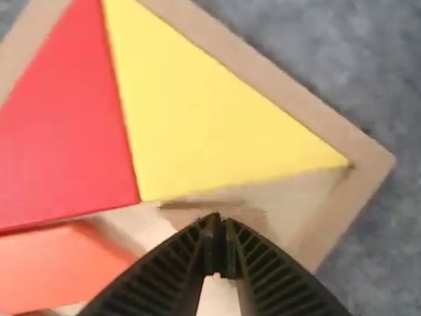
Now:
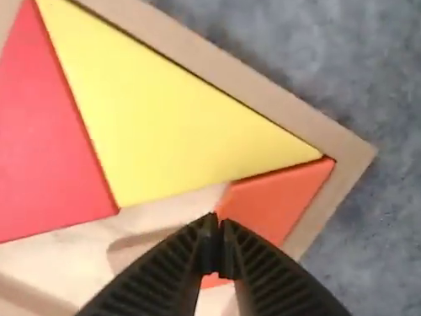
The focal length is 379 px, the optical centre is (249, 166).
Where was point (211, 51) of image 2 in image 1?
[251, 53]
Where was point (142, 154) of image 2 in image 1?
[175, 146]
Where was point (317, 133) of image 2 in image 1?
[343, 137]
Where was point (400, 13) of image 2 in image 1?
[418, 37]
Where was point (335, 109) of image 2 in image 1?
[360, 120]
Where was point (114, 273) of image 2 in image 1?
hidden
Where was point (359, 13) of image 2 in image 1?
[383, 33]
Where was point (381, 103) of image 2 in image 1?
[400, 116]
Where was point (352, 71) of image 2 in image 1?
[375, 85]
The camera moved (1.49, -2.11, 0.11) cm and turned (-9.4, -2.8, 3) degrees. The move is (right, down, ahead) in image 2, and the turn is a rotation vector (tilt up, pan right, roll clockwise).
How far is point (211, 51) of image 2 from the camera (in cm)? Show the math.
Same point in image 1: (251, 53)
Lens distortion: small
Corrected for the turn = (251, 53) rotated by (9.4, 2.8, -3) degrees = (262, -19)
Shift in y = -19 − 51 = -70 px
Pixels from centre = -19 − 166 = -185 px
Depth = (focal length × move down − pixels from centre × move ahead) ÷ shift = (379 × (-2.11) − (-185) × 0.11) ÷ (-70) = (-799.69 − (-20.35)) ÷ (-70) = -779.34 ÷ (-70) = 11.1 cm
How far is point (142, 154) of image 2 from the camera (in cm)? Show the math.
Same point in image 1: (175, 146)
Lens distortion: small
Corrected for the turn = (175, 146) rotated by (9.4, 2.8, -3) degrees = (190, 87)
Shift in y = 87 − 154 = -67 px
Pixels from centre = 87 − 166 = -79 px
Depth = (focal length × move down − pixels from centre × move ahead) ÷ shift = (379 × (-2.11) − (-79) × 0.11) ÷ (-67) = (-799.69 − (-8.69)) ÷ (-67) = -791 ÷ (-67) = 11.8 cm
